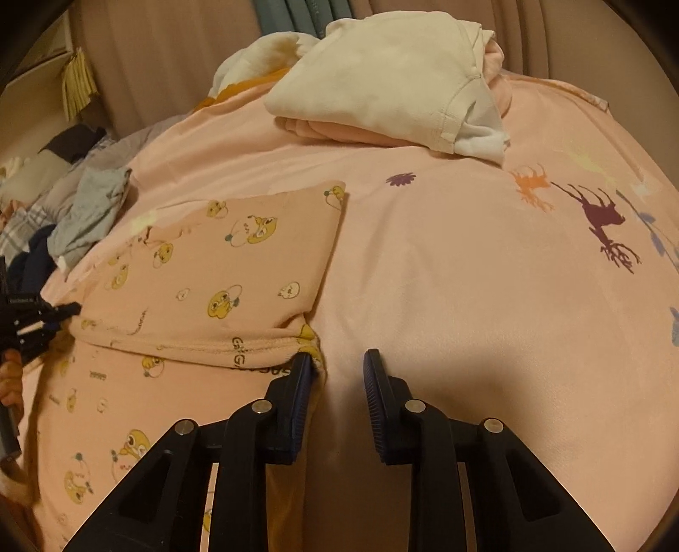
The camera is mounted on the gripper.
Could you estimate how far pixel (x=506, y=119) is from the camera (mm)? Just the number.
230
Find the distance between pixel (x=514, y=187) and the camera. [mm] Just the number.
170
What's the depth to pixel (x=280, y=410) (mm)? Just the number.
82
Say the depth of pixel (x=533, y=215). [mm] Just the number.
147
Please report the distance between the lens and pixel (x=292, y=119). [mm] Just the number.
290
